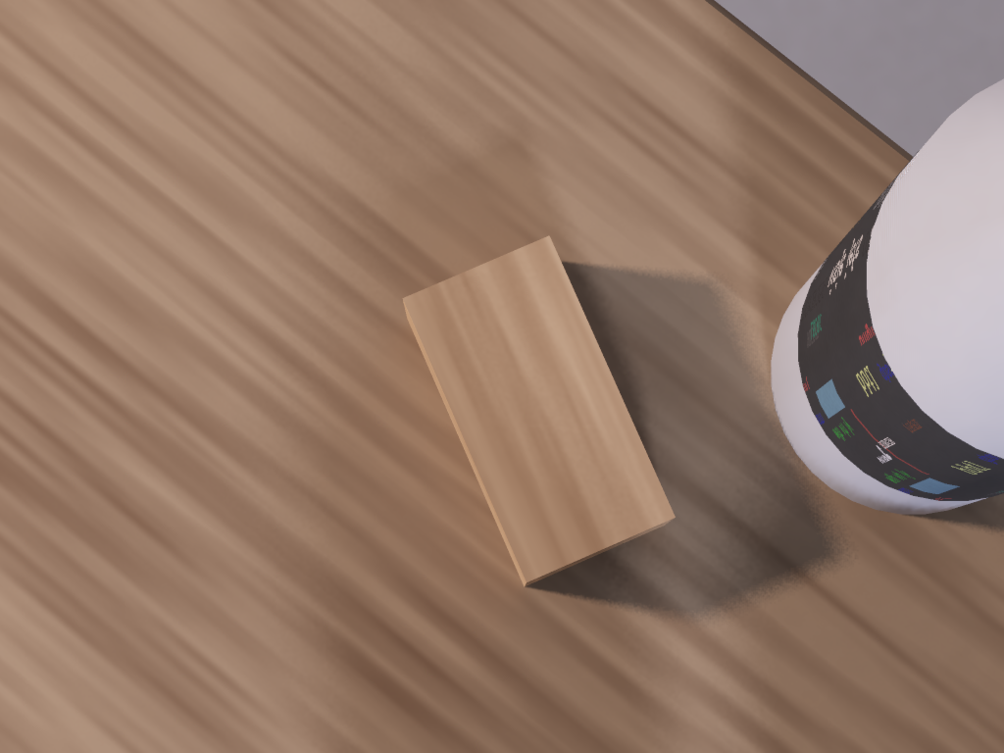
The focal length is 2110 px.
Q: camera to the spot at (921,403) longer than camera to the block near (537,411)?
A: no
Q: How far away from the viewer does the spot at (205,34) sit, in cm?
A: about 46.3 cm
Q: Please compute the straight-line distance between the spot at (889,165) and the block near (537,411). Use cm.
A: about 10.0 cm
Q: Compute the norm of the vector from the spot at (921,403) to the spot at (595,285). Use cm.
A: about 13.2 cm
